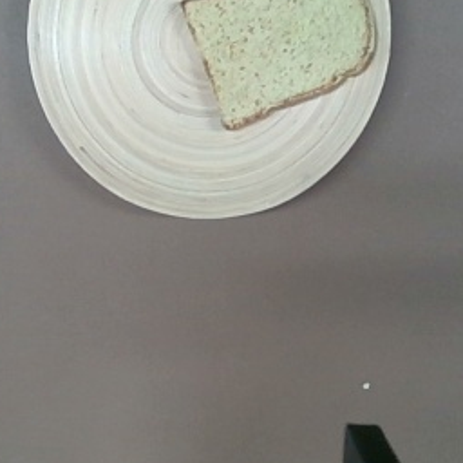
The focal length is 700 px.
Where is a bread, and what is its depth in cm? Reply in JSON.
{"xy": [281, 40], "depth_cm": 58.0}
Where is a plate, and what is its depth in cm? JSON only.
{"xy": [120, 29], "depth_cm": 61.0}
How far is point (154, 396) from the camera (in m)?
0.68
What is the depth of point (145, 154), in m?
0.62
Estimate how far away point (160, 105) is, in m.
0.62
